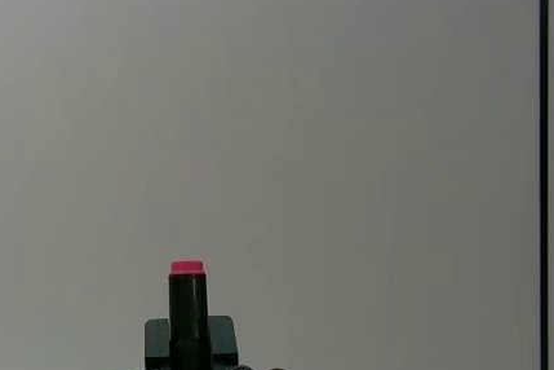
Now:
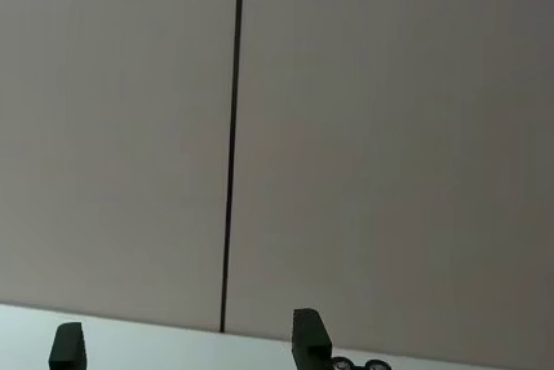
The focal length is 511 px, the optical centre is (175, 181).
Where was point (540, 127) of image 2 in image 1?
out of view
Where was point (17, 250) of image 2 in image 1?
out of view
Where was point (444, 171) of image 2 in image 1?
out of view
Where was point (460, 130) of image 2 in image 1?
out of view
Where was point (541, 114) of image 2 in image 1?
out of view
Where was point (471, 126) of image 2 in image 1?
out of view
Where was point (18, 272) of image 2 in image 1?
out of view
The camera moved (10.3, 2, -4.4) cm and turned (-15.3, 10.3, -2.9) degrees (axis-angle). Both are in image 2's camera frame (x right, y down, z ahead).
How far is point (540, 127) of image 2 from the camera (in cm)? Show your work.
In image 1: out of view, so can't triangulate
Depth by eye ≈ 37.6 cm
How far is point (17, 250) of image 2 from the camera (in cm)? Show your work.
In image 1: out of view, so can't triangulate
Depth by eye ≈ 53.3 cm
